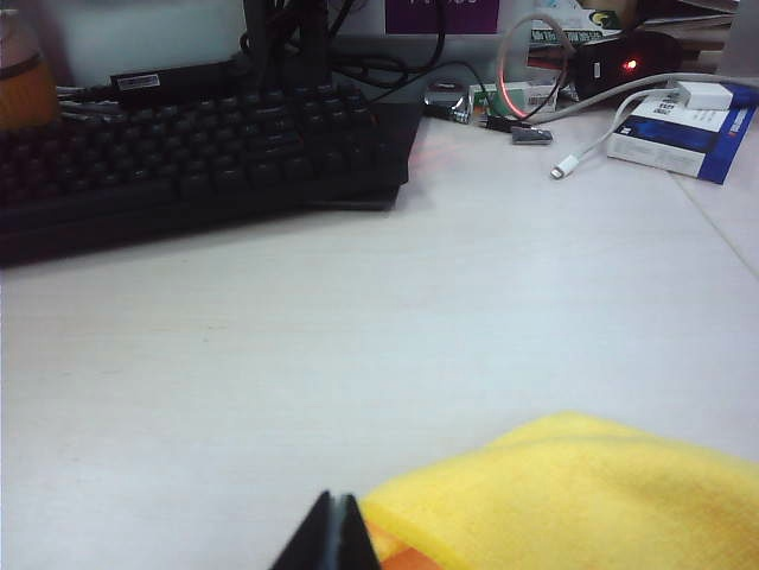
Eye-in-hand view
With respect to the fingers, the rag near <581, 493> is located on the right.
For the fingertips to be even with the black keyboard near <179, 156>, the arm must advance 32.6 cm.
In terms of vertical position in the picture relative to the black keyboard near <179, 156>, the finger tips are further down.
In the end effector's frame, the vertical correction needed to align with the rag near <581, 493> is 8.9 cm down.
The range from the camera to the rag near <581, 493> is 20.6 cm.
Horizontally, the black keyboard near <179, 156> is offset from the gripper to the left.
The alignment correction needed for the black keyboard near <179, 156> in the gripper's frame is 14.8 cm left and 2.9 cm down.
